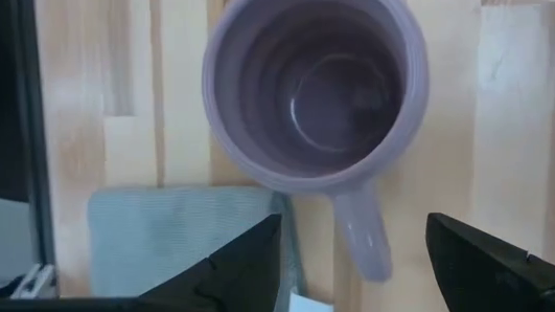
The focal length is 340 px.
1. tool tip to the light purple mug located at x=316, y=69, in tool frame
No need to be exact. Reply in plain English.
In the end effector's own frame, reaching the light purple mug located at x=316, y=69 takes a move of 15 mm to the left, 38 mm up and 126 mm forward.
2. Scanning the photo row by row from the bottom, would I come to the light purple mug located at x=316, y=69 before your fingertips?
No.
